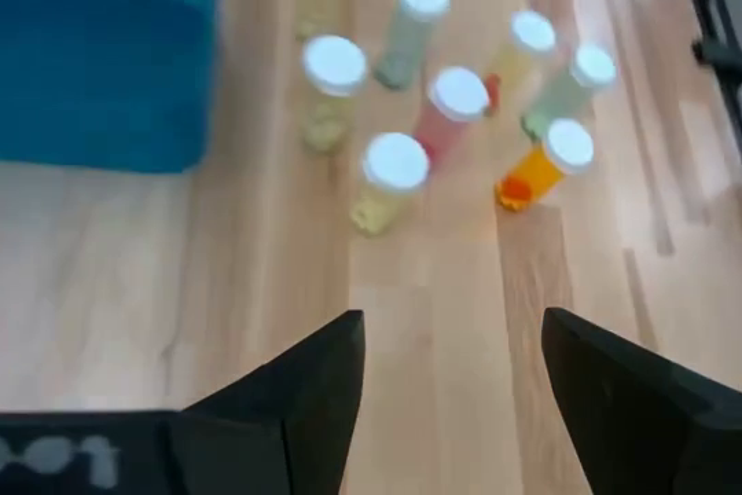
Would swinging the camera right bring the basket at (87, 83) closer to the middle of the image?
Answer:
no
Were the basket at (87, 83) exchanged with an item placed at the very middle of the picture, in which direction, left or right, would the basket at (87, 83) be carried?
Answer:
right
